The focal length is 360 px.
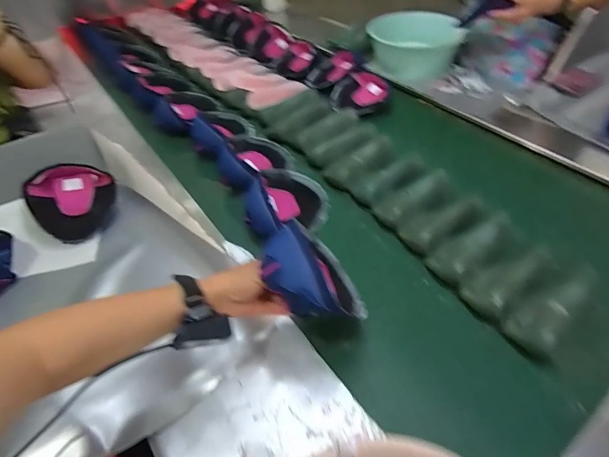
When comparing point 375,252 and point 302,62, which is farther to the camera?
point 302,62

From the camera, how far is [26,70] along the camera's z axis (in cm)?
80.8

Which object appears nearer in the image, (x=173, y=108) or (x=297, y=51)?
(x=173, y=108)

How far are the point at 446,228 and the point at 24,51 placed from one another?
96.9cm

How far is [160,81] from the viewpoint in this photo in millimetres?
1245

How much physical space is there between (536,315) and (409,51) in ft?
3.17

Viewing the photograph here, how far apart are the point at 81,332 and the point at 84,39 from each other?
1571mm

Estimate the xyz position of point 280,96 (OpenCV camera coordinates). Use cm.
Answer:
(-7.5, -41.3, 114.2)

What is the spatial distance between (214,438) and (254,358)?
0.383 feet

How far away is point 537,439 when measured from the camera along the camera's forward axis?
1.503 ft

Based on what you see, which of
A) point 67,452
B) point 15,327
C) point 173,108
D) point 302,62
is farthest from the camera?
point 302,62

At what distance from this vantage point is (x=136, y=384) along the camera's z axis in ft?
1.75

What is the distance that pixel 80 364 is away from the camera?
0.38 m

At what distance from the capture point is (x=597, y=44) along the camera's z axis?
1.24 m

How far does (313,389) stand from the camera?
20.98 inches

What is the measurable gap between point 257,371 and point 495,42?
49.74 inches

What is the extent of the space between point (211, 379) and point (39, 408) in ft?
0.68

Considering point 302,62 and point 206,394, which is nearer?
point 206,394

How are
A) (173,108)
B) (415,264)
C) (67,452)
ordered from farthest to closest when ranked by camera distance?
(173,108) → (415,264) → (67,452)

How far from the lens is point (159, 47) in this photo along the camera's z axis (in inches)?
58.42

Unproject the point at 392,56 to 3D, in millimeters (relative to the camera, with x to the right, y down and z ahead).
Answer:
(301, -588, 1249)

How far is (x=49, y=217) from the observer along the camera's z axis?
73.3cm

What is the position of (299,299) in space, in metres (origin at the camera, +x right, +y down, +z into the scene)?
(-0.006, 0.093, 0.477)
